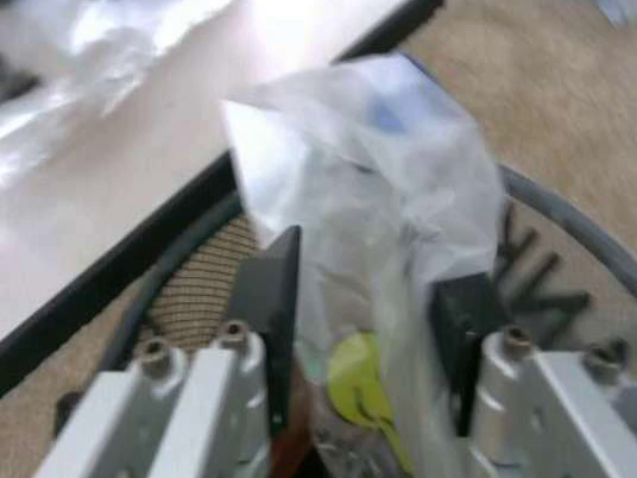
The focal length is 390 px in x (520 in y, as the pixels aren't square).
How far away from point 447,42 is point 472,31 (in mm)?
47

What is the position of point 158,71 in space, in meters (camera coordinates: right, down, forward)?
(-0.162, -0.126, 0.396)

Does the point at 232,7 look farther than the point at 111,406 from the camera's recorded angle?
Yes

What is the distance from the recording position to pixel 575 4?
0.65 meters

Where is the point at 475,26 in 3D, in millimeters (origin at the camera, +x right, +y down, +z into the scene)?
(263, -264, 648)

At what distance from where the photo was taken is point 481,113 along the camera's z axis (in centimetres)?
55.6

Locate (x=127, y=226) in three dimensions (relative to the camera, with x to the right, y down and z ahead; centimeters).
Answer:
(-22.3, -1.0, 45.3)

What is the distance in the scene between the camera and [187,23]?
1.213 feet

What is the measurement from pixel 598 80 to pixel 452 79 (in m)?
0.20

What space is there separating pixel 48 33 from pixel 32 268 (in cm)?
20.6

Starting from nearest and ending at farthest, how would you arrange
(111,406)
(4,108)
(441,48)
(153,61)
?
1. (111,406)
2. (4,108)
3. (153,61)
4. (441,48)

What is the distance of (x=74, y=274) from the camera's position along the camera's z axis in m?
0.43

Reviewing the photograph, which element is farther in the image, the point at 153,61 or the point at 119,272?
the point at 119,272

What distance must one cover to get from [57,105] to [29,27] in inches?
1.72

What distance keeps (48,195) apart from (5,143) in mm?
98

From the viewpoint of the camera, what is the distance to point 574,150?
1.660 ft

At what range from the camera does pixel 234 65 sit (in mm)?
456

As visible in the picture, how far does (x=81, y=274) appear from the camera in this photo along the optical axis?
43.8cm

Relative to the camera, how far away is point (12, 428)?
41.1 cm

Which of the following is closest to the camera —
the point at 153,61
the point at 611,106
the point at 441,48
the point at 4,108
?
the point at 4,108

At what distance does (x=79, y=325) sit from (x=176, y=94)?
0.773 ft

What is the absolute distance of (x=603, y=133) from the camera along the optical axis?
51.3 centimetres
